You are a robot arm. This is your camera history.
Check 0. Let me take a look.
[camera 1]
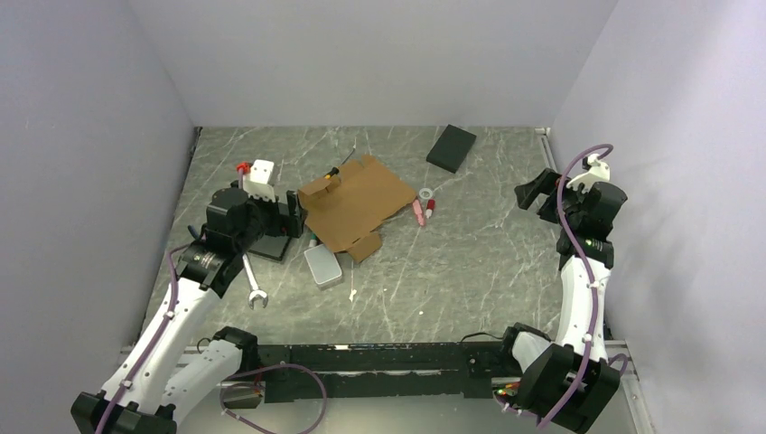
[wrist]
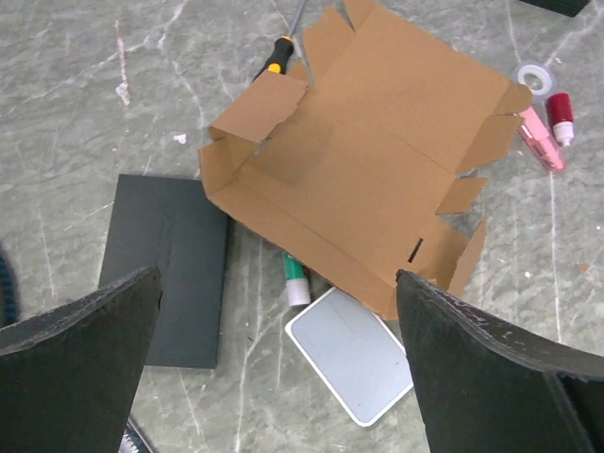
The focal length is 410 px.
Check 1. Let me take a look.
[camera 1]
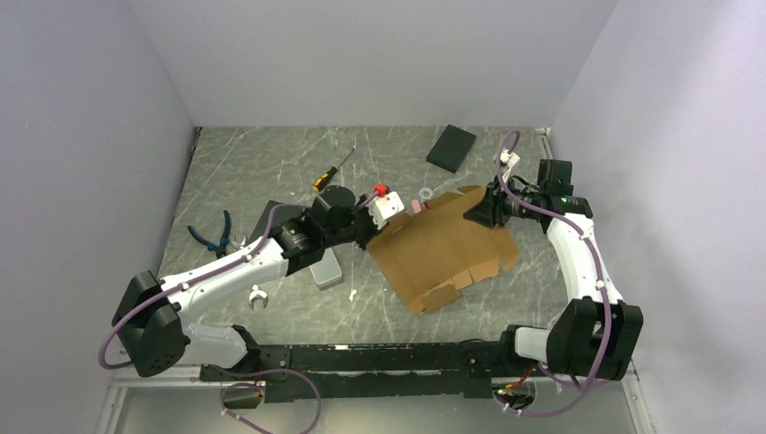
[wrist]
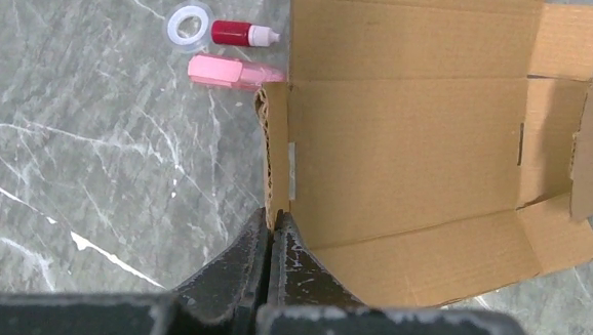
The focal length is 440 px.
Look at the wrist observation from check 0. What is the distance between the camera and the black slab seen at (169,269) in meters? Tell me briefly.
0.336 metres from the camera.
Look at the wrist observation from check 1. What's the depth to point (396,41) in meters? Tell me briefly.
That's 0.223 metres.
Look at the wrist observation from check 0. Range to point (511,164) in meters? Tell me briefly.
It's about 0.430 metres away.
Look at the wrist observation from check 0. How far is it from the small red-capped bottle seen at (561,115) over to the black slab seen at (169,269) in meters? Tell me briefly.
Roughly 0.427 metres in a straight line.
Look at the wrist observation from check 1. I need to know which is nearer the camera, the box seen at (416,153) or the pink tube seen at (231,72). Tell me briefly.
It looks like the box is nearer.
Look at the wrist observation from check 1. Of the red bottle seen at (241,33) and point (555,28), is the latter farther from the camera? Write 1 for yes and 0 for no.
0
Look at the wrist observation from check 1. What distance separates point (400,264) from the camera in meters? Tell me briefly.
It's 0.249 metres away.
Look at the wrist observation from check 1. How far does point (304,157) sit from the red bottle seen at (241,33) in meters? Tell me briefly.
Roughly 0.198 metres in a straight line.
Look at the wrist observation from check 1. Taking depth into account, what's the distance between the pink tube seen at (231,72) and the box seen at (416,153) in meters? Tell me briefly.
I get 0.189 metres.
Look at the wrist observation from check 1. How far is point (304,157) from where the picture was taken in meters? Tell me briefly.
It's 0.218 metres away.
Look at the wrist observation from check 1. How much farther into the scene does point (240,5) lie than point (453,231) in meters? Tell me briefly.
Point (240,5) is 0.133 metres farther back.
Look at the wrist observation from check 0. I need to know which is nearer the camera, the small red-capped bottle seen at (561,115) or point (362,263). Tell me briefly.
Pretty sure it's point (362,263).
